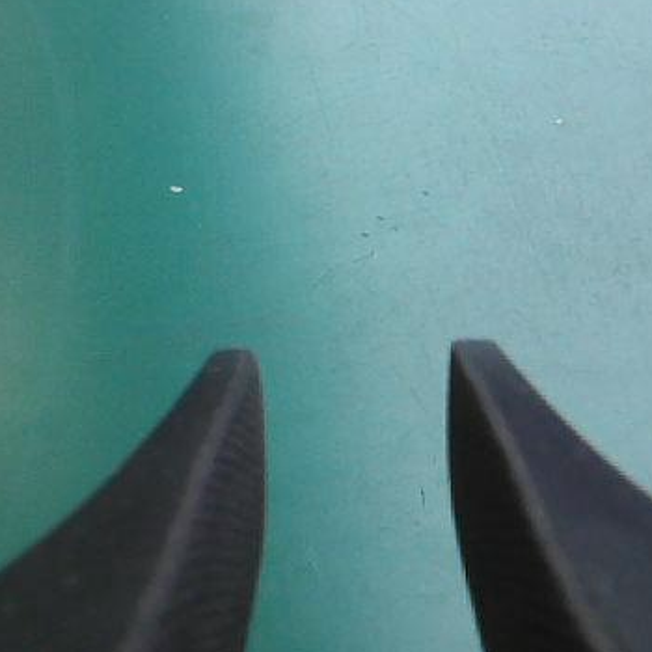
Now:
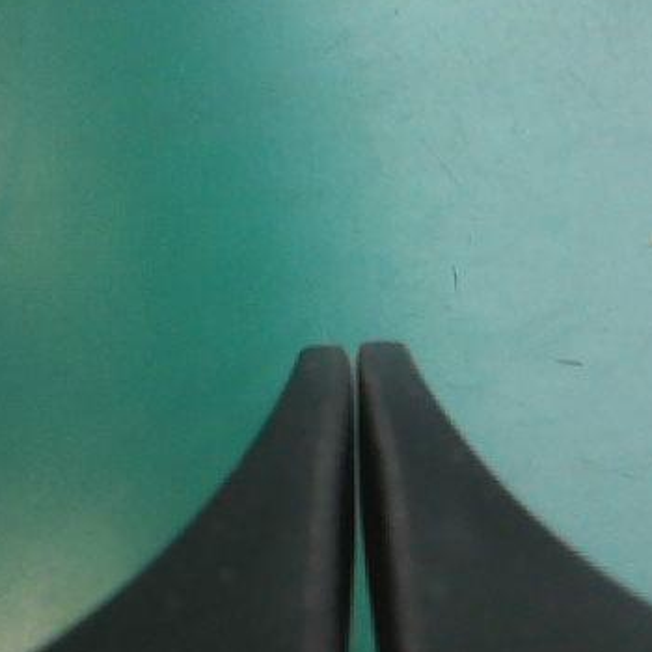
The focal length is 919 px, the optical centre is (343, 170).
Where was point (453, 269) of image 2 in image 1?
[420, 486]
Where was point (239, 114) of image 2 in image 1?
[238, 342]
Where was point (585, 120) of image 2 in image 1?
[529, 353]
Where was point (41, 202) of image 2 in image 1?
[65, 420]
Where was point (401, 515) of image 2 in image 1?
on the gripper
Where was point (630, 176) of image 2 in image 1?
[567, 404]
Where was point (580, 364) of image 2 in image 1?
hidden
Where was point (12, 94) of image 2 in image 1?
[43, 321]
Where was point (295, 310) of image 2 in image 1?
[284, 522]
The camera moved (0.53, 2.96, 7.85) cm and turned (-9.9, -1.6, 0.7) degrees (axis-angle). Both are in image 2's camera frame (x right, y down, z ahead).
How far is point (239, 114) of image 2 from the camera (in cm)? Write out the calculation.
Match in image 1: (238, 342)
Lens distortion: small
With the camera's turn undone = (238, 342) rotated by (9.9, 1.6, -0.7) degrees = (267, 182)
Parallax in y = 182 - 114 = 68 px
Pixels from centre = 182 - 170 = 12 px
Depth = (focal length * move down - pixels from centre * move ahead) / parallax = (919 * 2.96 - 12 * 7.85) / 68 = (2720.24 - 94.2) / 68 = 2626.04 / 68 = 38.6 cm
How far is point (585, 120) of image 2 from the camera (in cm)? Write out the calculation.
Match in image 1: (529, 353)
Lens distortion: small
With the camera's turn undone = (529, 353) rotated by (9.9, 1.6, -0.7) degrees = (553, 190)
Parallax in y = 190 - 120 = 70 px
Pixels from centre = 190 - 170 = 20 px
Depth = (focal length * move down - pixels from centre * move ahead) / parallax = (919 * 2.96 - 20 * 7.85) / 70 = (2720.24 - 157) / 70 = 2563.24 / 70 = 36.6 cm
